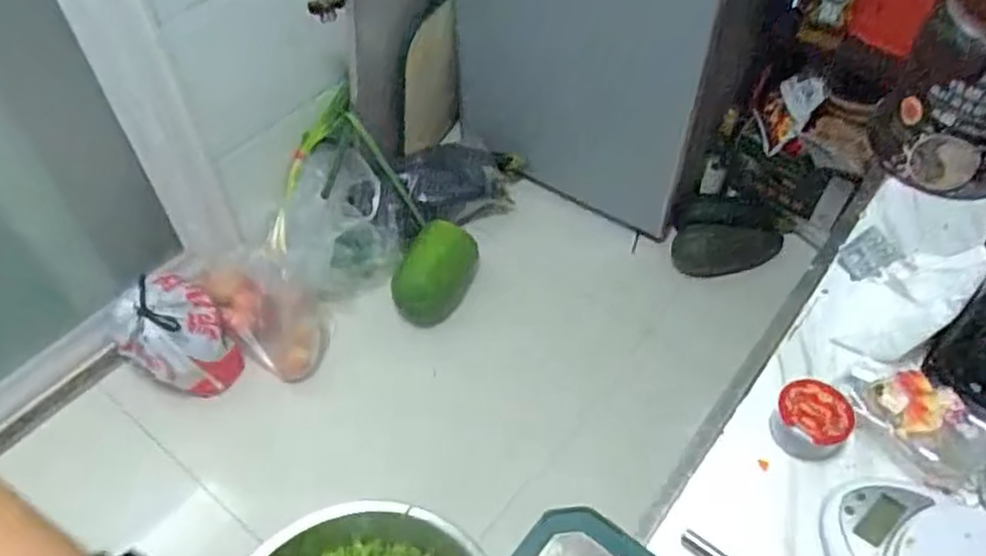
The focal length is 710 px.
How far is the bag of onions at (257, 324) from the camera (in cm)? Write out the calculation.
Edges: (210, 268), (314, 373)
Real span ≈ 30.2 cm
Span in the image = sqrt((314 - 210)^2 + (373 - 268)^2) = 148 px
Depth = focal length * real span / span in the image = 710 * 30.2 / 148 = 144.9 cm
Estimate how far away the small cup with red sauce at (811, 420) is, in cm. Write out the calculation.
Edges: (768, 421), (855, 421)
Real span ≈ 6.5 cm
Span in the image = 855 - 768 = 87 px
Depth = focal length * real span / span in the image = 710 * 6.5 / 87 = 53.0 cm
